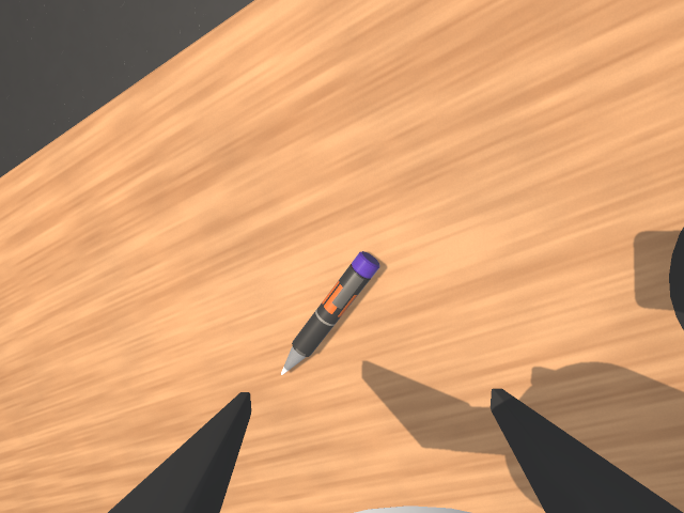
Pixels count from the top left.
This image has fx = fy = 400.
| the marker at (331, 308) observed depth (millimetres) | 219 |
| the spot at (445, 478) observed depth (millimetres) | 233 |
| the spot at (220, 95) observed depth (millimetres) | 230 |
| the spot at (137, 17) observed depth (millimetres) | 956 |
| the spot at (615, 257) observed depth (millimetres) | 188 |
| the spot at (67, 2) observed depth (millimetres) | 1004 |
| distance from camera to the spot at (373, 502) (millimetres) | 250 |
